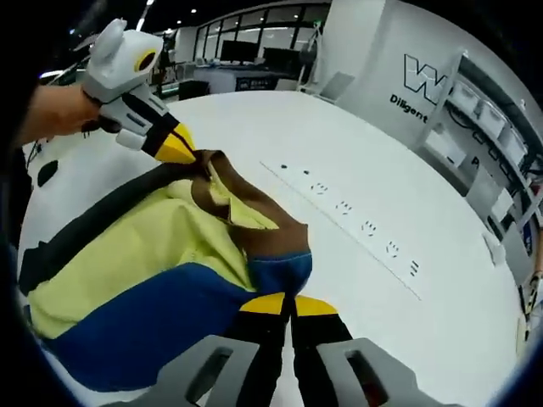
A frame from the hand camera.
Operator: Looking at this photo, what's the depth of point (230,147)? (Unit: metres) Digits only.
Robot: 0.264
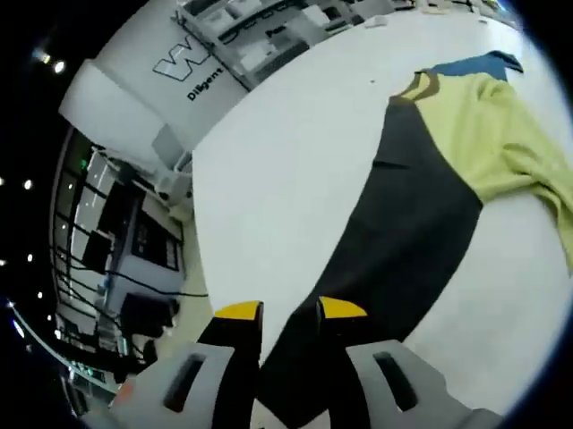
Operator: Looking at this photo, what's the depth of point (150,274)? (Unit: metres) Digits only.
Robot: 1.372
